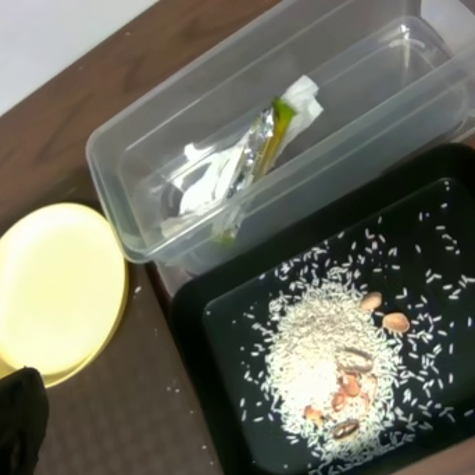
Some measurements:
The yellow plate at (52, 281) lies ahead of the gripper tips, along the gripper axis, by 32.8 cm.
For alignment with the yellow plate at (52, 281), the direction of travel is left.
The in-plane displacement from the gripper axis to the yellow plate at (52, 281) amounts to 21.7 cm to the left and 15.2 cm down.
